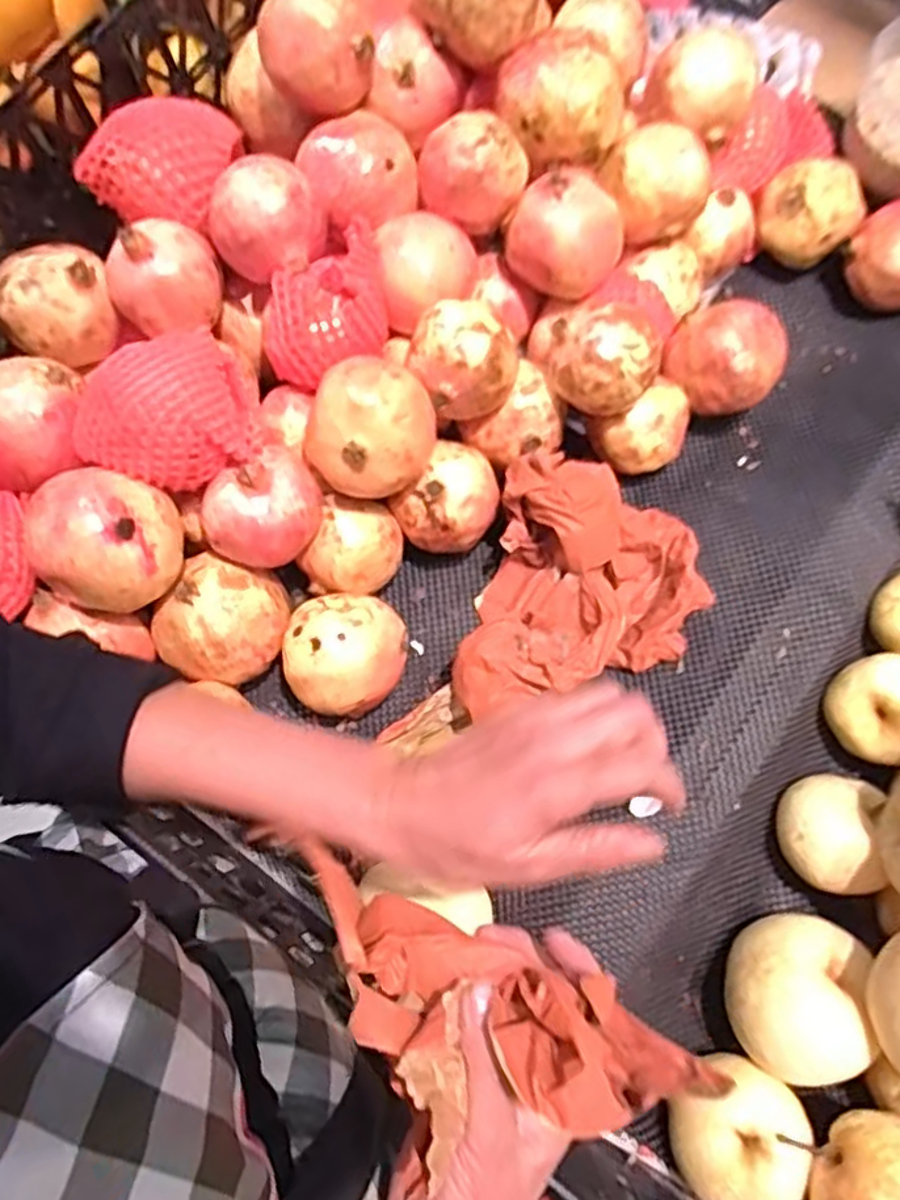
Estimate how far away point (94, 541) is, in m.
0.466
